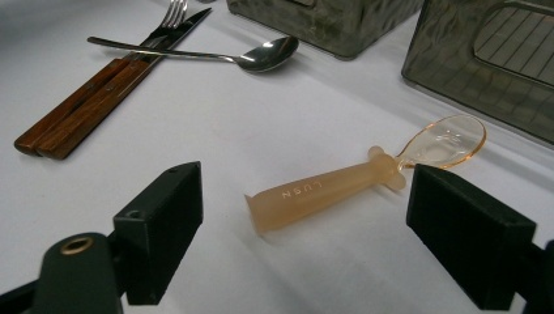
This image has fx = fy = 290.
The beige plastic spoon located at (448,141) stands 0.6 in high.
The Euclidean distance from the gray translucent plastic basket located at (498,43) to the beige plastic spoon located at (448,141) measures 4.9 in.
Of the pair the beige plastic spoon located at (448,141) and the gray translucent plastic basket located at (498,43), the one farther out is the gray translucent plastic basket.
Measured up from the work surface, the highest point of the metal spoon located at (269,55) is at 0.6 in.
